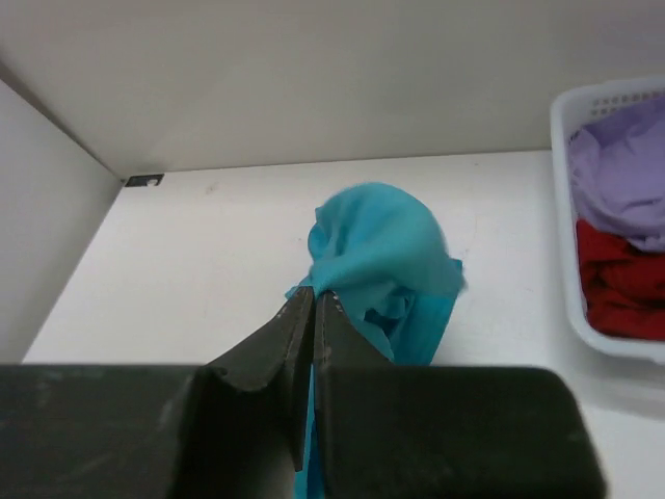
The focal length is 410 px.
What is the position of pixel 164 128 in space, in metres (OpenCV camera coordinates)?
(-0.313, -0.237, 0.754)

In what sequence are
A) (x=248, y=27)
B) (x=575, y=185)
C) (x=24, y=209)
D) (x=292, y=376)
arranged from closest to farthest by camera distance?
(x=292, y=376) < (x=575, y=185) < (x=248, y=27) < (x=24, y=209)

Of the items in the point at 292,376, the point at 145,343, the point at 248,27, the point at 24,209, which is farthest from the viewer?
the point at 24,209

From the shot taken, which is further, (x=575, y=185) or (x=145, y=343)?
(x=145, y=343)

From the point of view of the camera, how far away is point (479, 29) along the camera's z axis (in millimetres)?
483

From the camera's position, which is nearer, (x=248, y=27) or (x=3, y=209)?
(x=248, y=27)

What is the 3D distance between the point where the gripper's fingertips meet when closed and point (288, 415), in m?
0.070

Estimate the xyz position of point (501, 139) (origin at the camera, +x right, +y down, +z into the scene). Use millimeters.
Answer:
(253, -174, 608)

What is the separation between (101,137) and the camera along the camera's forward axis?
0.821 m

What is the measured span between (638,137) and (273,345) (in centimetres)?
53.2

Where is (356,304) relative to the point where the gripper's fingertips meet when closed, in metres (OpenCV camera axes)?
(0.016, 0.003, 0.014)

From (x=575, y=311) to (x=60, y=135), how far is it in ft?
3.145

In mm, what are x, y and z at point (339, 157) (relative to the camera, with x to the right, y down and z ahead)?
(11, -173, 718)

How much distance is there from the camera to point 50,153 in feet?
2.673

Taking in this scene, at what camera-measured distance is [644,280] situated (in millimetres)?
393

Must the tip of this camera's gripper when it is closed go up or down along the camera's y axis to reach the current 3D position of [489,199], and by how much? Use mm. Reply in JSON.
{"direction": "up", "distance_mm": 97}

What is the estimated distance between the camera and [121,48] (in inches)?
24.42

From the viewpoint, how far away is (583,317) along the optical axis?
366 mm

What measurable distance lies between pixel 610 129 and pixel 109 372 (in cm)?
58.6

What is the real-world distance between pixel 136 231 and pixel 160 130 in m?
0.205

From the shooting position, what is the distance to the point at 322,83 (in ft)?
1.954

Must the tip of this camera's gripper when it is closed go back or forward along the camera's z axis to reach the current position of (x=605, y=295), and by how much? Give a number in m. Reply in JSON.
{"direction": "forward", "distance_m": 0.252}

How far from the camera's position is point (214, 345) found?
61.2 cm

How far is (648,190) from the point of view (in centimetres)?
42.1

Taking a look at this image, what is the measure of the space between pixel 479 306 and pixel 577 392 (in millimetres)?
137

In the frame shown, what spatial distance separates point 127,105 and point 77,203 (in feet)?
0.924

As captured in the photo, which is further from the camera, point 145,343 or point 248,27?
point 145,343
